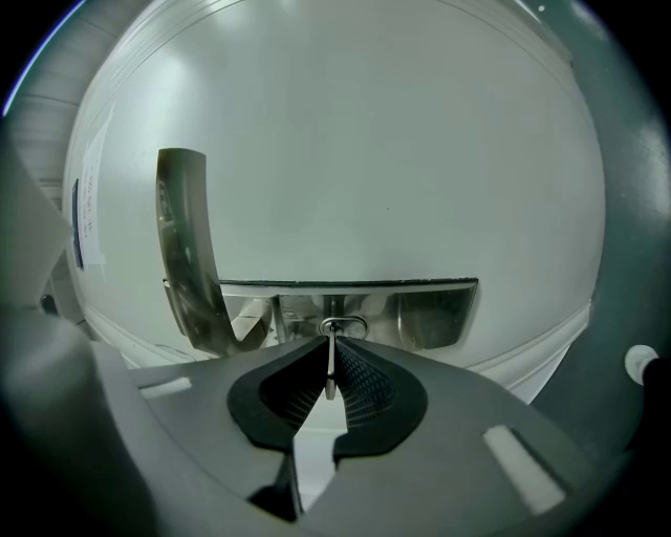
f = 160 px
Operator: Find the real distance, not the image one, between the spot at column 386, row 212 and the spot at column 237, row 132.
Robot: Around 0.12 metres, point to point.
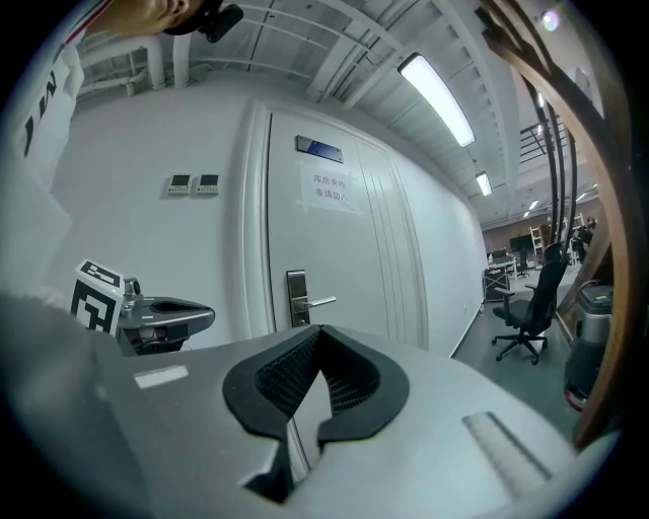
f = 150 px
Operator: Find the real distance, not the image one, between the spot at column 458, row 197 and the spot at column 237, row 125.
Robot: Around 3.25 metres, point to point.
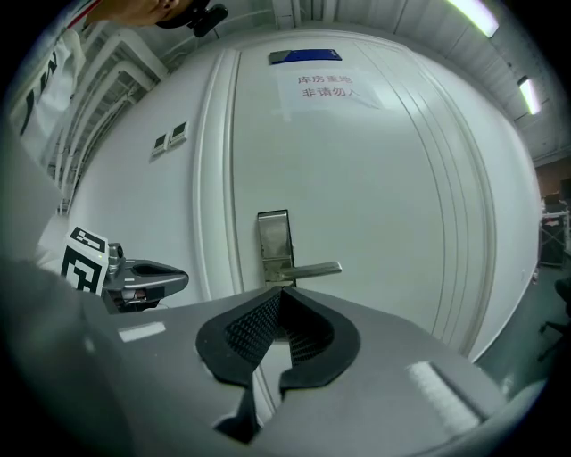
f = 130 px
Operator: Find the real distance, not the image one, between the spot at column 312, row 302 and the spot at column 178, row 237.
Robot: Around 0.41 metres, point to point.
